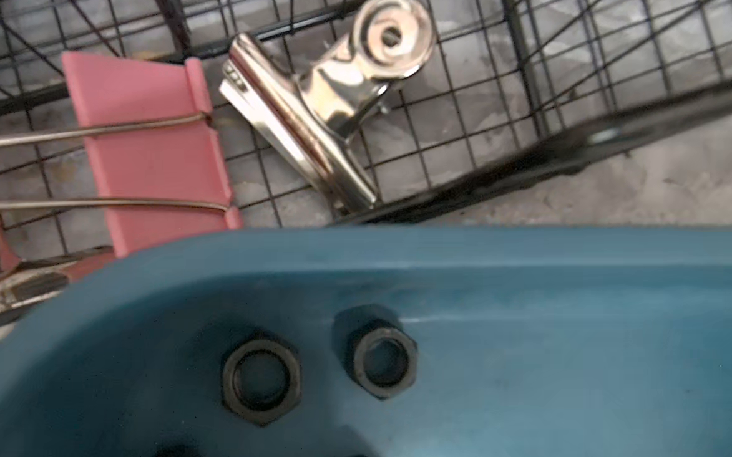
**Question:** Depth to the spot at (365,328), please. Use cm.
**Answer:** About 11.0 cm.

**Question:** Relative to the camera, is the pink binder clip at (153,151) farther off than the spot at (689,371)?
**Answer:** No.

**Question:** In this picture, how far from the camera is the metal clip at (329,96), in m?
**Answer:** About 0.108 m.

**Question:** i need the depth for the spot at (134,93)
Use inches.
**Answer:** About 3.7 in.

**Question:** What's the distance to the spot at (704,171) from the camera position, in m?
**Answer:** About 0.145 m.

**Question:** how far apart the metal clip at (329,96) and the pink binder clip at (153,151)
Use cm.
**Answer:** About 4.4 cm.

